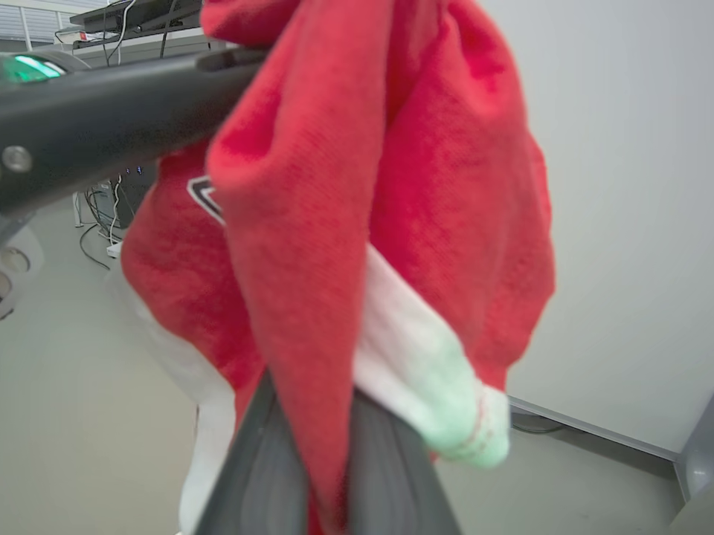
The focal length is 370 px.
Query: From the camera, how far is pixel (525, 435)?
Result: about 29.7 inches
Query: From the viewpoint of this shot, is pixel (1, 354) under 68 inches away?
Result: yes
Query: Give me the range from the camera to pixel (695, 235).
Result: about 20.2 inches
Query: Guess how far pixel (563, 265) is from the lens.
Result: about 23.8 inches
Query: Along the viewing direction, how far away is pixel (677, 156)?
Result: about 19.4 inches
